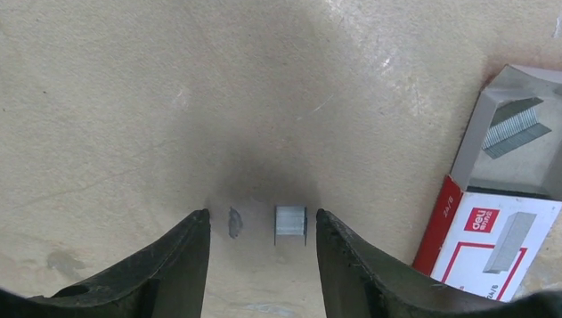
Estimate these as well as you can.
Operator: How far off is point (430, 98) from point (522, 234)? Answer in meters. Round it.
Robot: 0.06 m
Operator: How far off is point (390, 264) from point (96, 22)? Answer in meters. Round it.
Robot: 0.11 m
Operator: How far off is point (310, 143) from point (53, 246)? Answer in meters. Round it.
Robot: 0.12 m
Operator: Work out how far point (310, 143) is from the camera's viewpoint. Answer in meters. Round it.
Robot: 0.14 m
Operator: Check: point (96, 22) nearer than 0.07 m to camera? (Y/N)
Robot: N
Operator: depth of point (53, 246)
Answer in meters. Round it.
Robot: 0.16 m
Operator: point (390, 264) vs point (217, 25), which is further away
Robot: point (217, 25)
Operator: please estimate depth for point (430, 98)
Answer in meters. Round it.
Robot: 0.13 m
